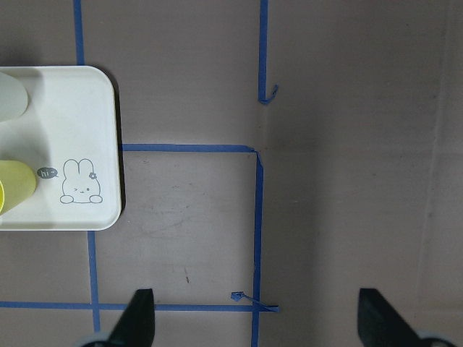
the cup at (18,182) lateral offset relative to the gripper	left by 11 in
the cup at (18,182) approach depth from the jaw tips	10 in
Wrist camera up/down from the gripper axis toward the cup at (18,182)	up
